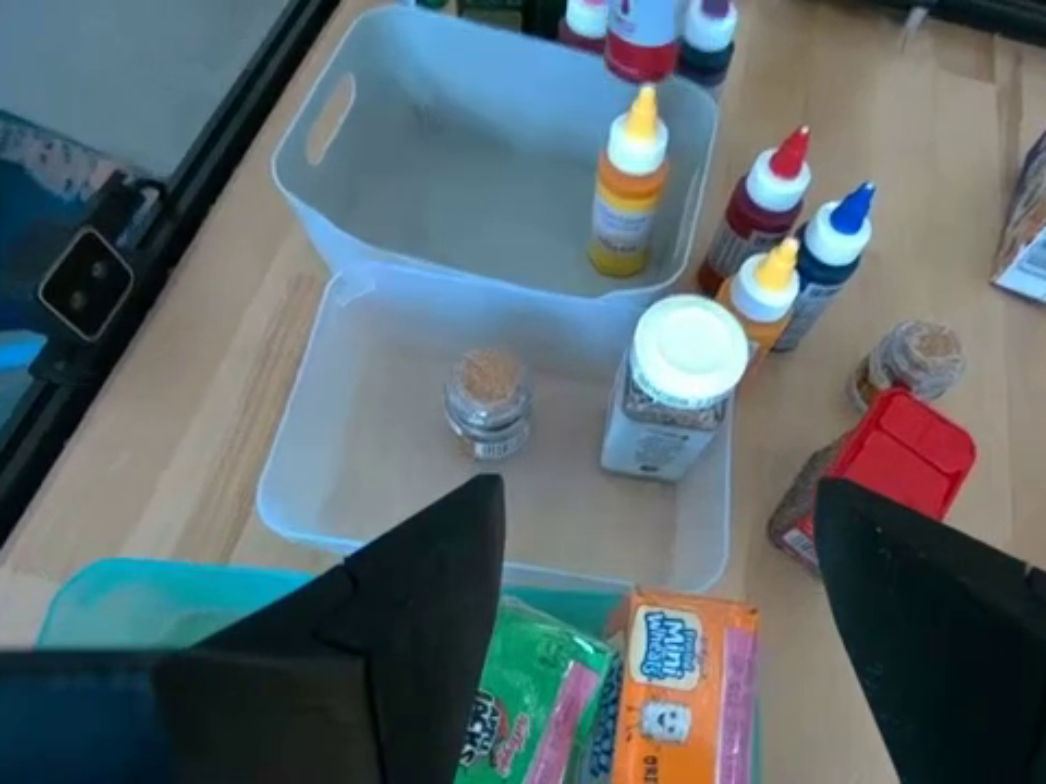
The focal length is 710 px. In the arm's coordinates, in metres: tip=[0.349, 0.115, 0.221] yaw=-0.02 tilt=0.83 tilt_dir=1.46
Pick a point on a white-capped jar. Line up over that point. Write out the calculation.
White-capped jar: pixel (687, 356)
Spot straight below the gripper: (597, 622)
Offset right in the image ≈ 0.034 m
Offset up in the image ≈ 0.100 m
Image right, in the arm's axes = (cos(yaw), sin(yaw)) = (cos(-0.02), sin(-0.02)) = (1.000, -0.020)
Image up, in the arm's axes = (-sin(yaw), cos(yaw)) = (0.020, 1.000)
Move = offset right · image right + offset up · image up = 0.034 · (1.000, -0.020) + 0.100 · (0.020, 1.000) = (0.036, 0.099) m
Goal = tip + move = (0.349, 0.115) + (0.036, 0.099) = (0.385, 0.214) m
Length of the move = √(0.036² + 0.099²) = 0.105 m
Already lined up (within 0.02 m)? 0.105 ≥ 0.02, so no
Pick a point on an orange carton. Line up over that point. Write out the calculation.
Orange carton: pixel (683, 687)
Spot straight below the gripper: (597, 622)
Offset right in the image ≈ 0.022 m
Offset up in the image ≈ -0.018 m
Image right, in the arm's axes = (cos(yaw), sin(yaw)) = (cos(-0.02), sin(-0.02)) = (1.000, -0.020)
Image up, in the arm's axes = (-sin(yaw), cos(yaw)) = (0.020, 1.000)
Move = offset right · image right + offset up · image up = 0.022 · (1.000, -0.020) + (-0.018) · (0.020, 1.000) = (0.022, -0.018) m
Goal = tip + move = (0.349, 0.115) + (0.022, -0.018) = (0.371, 0.097) m
Length of the move = √(0.022² + (-0.018)²) = 0.028 m
Already lined up (within 0.02 m)? 0.028 ≥ 0.02, so no
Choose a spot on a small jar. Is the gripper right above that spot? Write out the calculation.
Small jar: pixel (489, 380)
Spot straight below the gripper: (597, 622)
Offset right in the image ≈ -0.042 m
Offset up in the image ≈ 0.108 m
Image right, in the arm's axes = (cos(yaw), sin(yaw)) = (cos(-0.02), sin(-0.02)) = (1.000, -0.020)
Image up, in the arm's axes = (-sin(yaw), cos(yaw)) = (0.020, 1.000)
Move = offset right · image right + offset up · image up = -0.042 · (1.000, -0.020) + 0.108 · (0.020, 1.000) = (-0.040, 0.109) m
Goal = tip + move = (0.349, 0.115) + (-0.040, 0.109) = (0.309, 0.224) m
Length of the move = √((-0.040)² + 0.109²) = 0.116 m
Lined up (within 0.02 m)? 0.116 ≥ 0.02, so no
